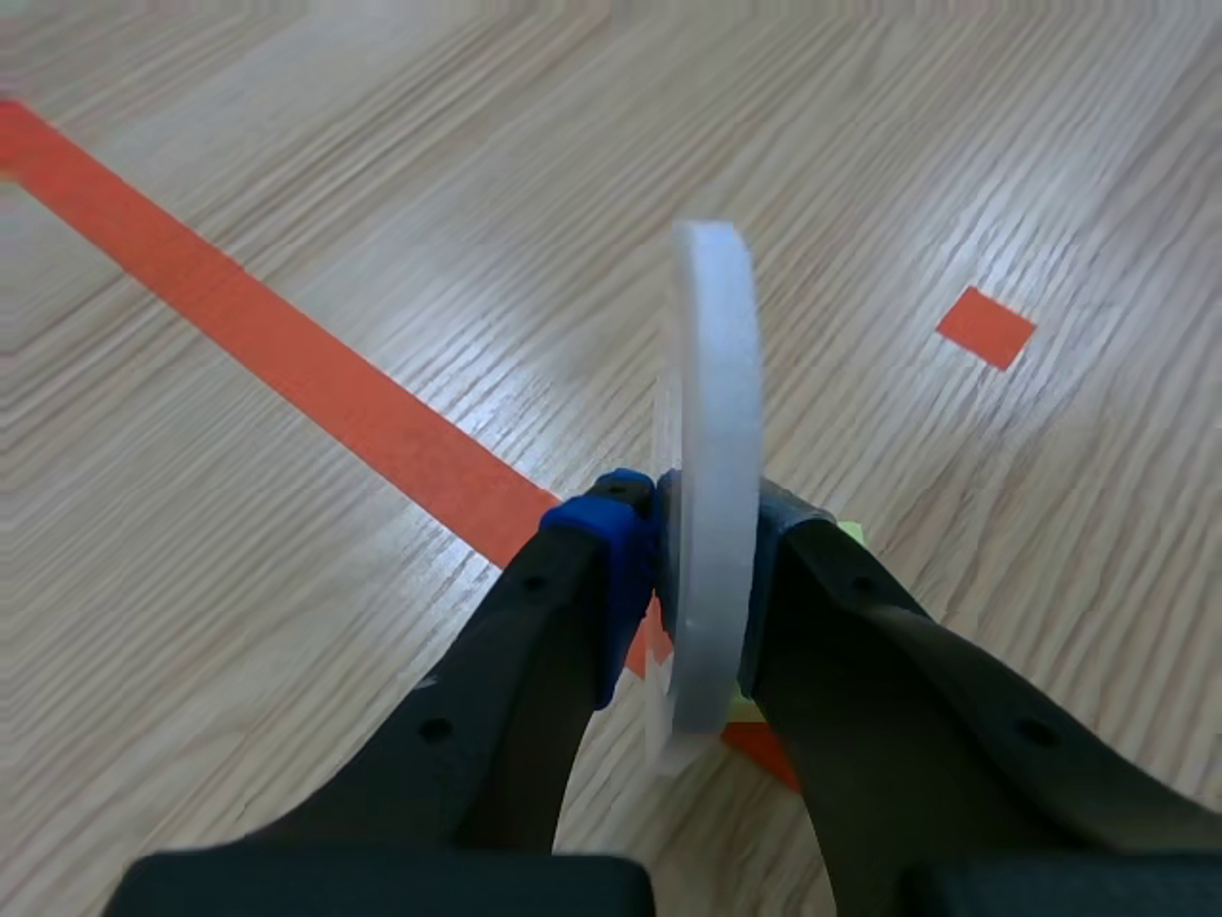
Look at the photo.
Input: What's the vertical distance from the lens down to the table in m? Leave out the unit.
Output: 0.150
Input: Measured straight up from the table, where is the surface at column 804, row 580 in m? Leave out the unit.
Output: 0.040
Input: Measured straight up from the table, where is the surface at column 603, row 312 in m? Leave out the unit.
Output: 0.000
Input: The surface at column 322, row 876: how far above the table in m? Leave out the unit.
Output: 0.090
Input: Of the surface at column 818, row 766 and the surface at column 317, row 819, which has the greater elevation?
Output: surface at column 317, row 819
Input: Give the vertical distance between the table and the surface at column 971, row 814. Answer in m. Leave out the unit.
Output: 0.063
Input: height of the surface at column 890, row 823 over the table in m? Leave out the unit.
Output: 0.045
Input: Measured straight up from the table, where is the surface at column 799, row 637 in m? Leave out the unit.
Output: 0.033
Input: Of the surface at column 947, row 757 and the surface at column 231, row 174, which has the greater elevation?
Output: surface at column 947, row 757
